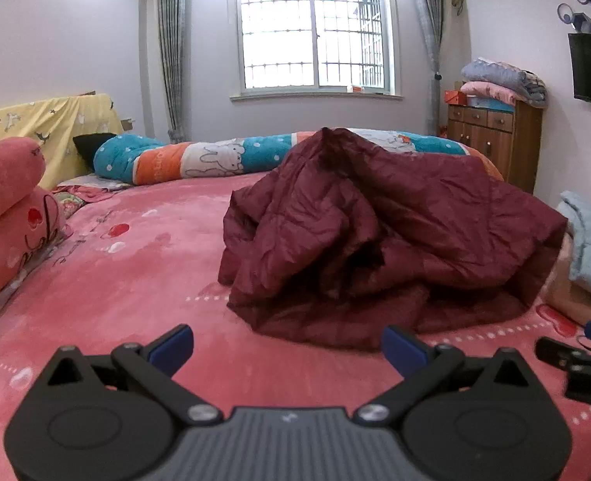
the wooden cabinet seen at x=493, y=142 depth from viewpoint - 149.0 cm.
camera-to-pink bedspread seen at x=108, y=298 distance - 40.9 cm.
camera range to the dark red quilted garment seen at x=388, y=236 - 32.9 cm.
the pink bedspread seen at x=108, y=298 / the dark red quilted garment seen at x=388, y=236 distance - 44.1 cm.
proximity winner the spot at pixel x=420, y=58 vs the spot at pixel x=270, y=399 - The spot at pixel x=270, y=399.
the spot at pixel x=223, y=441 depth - 4.8 cm.
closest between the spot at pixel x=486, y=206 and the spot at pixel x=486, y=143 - The spot at pixel x=486, y=206.
